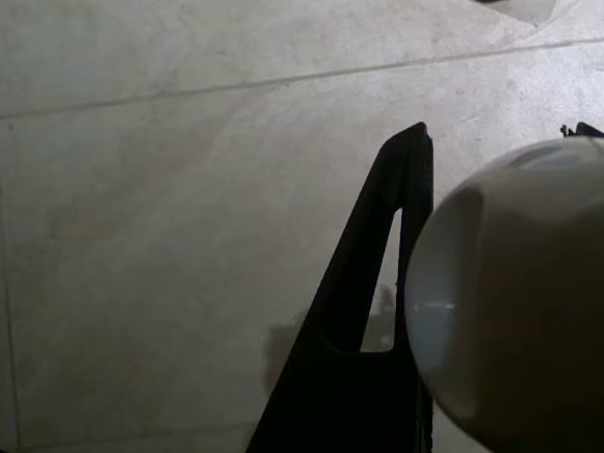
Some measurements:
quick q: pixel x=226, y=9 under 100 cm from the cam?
Yes
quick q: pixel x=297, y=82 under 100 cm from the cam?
Yes
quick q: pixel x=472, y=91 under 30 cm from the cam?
No
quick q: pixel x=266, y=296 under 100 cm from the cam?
Yes
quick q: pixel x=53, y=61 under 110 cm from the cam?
Yes
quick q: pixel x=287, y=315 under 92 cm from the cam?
Yes
